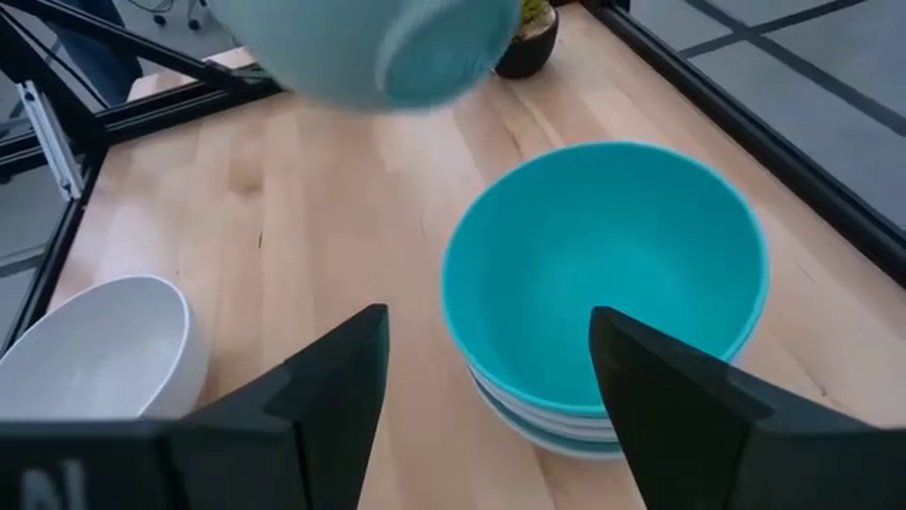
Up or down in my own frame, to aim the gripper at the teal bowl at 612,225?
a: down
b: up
a
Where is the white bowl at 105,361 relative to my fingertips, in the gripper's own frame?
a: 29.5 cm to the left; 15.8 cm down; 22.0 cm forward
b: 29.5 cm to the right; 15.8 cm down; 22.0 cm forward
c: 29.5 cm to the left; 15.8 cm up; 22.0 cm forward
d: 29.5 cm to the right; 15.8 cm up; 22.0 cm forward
a
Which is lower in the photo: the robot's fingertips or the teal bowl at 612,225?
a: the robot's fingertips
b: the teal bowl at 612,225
a
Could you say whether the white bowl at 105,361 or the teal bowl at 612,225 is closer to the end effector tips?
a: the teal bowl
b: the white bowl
a
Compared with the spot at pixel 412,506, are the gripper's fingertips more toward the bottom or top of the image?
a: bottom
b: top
b
